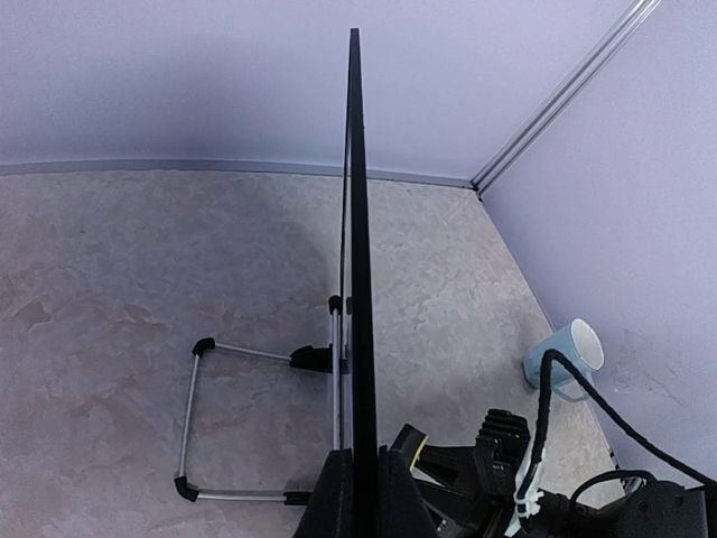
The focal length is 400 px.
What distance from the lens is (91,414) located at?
0.913 ft

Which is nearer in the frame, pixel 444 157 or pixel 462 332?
pixel 462 332

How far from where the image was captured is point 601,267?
2.166 feet

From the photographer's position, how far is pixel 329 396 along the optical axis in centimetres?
40.5

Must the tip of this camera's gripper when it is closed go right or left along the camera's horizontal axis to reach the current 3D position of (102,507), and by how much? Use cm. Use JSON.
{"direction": "left", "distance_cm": 21.5}

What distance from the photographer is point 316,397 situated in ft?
1.303

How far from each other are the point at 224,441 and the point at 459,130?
24.73 inches

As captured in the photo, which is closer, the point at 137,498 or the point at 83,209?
the point at 137,498

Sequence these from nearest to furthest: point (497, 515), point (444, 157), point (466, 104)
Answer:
point (497, 515), point (466, 104), point (444, 157)

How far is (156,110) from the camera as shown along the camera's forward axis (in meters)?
0.422

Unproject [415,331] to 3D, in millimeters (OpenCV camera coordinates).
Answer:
(73, 81, 516)

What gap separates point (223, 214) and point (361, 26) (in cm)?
29.5

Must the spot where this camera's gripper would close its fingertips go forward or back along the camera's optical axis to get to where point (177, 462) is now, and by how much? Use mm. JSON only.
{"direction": "forward", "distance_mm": 202}

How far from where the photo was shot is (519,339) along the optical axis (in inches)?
24.19

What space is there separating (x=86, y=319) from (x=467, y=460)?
14.21 inches

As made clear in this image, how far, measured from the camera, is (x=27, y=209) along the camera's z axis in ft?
1.105

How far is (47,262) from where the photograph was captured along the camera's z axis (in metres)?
0.324

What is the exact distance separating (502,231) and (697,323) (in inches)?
18.58

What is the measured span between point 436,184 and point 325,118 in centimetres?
30.3

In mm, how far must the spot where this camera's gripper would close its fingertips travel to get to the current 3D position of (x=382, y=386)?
362

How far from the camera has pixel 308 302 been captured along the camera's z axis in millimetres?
461

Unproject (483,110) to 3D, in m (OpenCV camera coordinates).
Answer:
(0.225, -0.290, 0.657)

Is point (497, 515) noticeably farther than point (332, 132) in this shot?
No

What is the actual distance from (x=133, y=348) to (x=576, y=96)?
843 millimetres

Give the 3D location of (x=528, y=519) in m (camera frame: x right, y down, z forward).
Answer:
(0.106, 0.157, 0.200)

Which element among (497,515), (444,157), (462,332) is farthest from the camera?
(444,157)

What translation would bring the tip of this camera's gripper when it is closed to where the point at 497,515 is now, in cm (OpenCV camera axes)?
(9.0, 11.1, 12.2)
